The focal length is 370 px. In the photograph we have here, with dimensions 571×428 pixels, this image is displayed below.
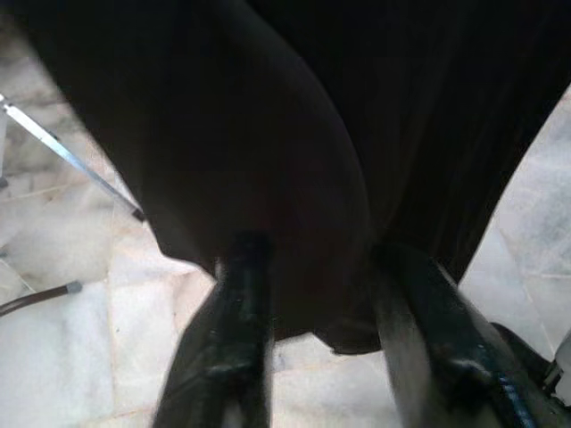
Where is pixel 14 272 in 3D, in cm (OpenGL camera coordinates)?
(-68.5, -14.1, -89.6)

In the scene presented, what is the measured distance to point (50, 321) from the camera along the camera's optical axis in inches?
32.39

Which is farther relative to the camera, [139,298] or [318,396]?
[139,298]

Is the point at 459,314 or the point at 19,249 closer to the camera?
the point at 459,314

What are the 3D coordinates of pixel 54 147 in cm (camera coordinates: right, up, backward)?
(-51.4, 14.9, -78.6)

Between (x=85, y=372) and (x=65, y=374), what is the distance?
0.045 meters

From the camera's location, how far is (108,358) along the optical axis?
76.3 centimetres

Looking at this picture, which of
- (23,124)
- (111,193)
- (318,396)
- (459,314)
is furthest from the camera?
(111,193)

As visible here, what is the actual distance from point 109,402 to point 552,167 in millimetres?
1068

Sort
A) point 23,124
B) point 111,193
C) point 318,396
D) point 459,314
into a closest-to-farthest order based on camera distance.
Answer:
point 459,314 < point 318,396 < point 23,124 < point 111,193

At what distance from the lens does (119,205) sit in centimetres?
93.8

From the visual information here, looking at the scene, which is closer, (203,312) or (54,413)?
(203,312)

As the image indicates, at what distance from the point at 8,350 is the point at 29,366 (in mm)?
74

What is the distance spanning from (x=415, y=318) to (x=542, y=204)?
87.4cm

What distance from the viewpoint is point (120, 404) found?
2.351 feet

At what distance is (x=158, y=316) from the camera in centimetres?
78.7

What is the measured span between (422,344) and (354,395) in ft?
2.208

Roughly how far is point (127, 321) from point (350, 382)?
492 mm

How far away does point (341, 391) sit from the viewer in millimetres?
661

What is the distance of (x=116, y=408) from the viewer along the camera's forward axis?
2.344ft

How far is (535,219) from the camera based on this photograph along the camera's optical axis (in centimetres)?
75.6

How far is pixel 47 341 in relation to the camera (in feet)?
2.634

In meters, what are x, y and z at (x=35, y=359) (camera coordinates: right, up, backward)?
(-0.557, -0.316, -0.788)
